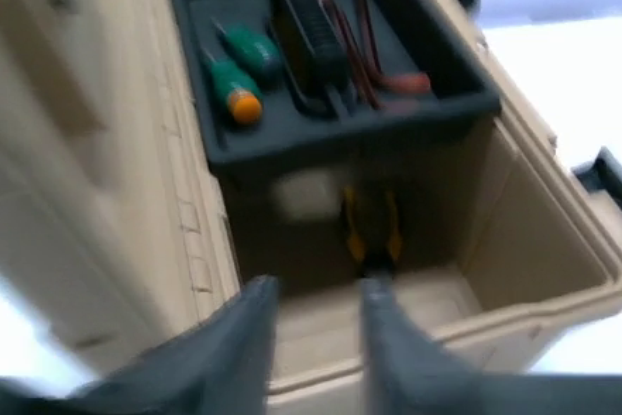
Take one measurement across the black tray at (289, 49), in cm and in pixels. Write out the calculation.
Real size ~ 20.3 cm
Endpoints: (190, 70), (445, 18)
Size in the image = sqrt((445 - 190)**2 + (70 - 18)**2) = 260 px
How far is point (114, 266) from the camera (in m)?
0.165
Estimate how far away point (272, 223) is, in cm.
51.9
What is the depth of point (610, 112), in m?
0.658
